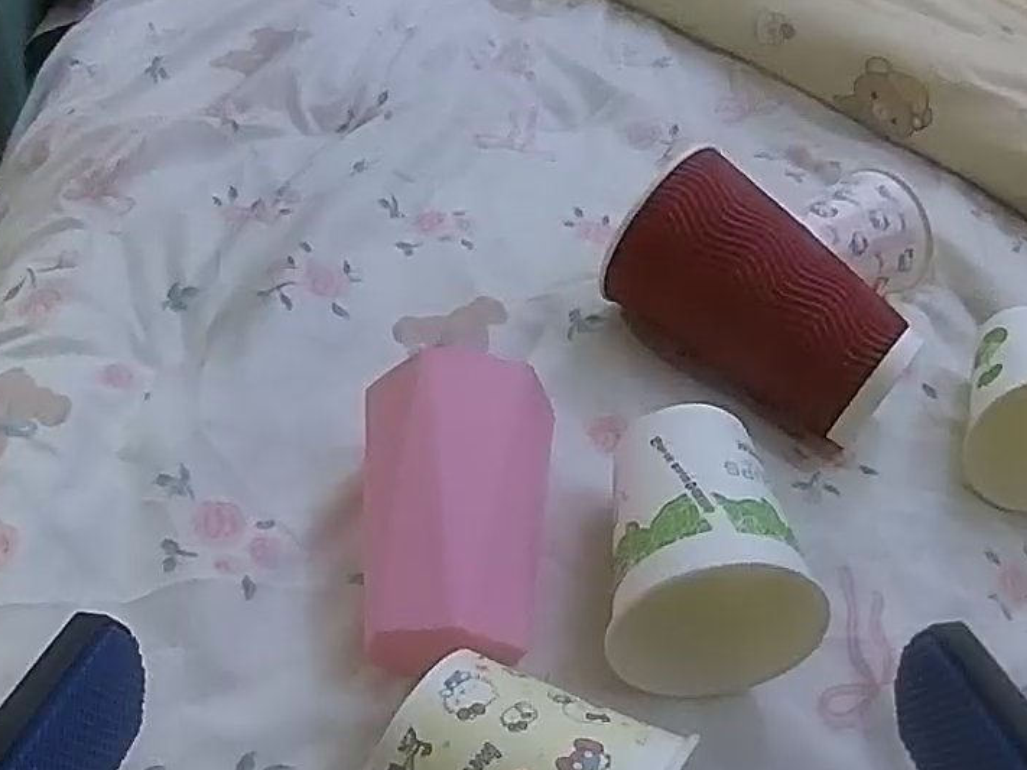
> Would nudging the red ribbed cup @ (x=715, y=275) rightward in the camera's view give it more room from the pink cup @ (x=458, y=425)?
yes
> If the aim is to nudge the pink cup @ (x=458, y=425) so it ends up nearer the red ribbed cup @ (x=715, y=275), should the gripper contact the pink cup @ (x=458, y=425) on its left or right side from the camera's perspective?
left
